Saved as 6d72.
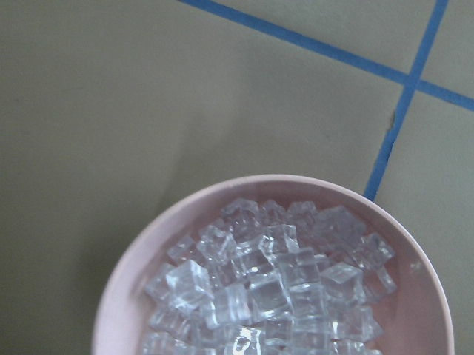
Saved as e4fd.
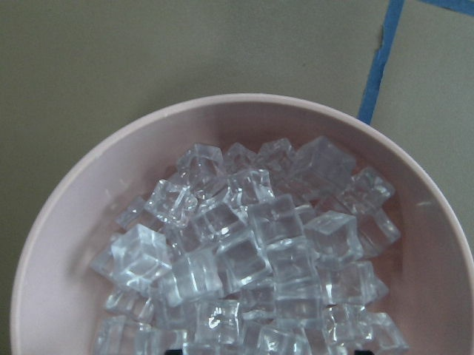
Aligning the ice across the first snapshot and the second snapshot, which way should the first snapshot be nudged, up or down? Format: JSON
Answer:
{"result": "up"}
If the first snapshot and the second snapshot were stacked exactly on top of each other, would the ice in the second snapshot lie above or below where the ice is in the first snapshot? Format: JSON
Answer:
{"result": "above"}
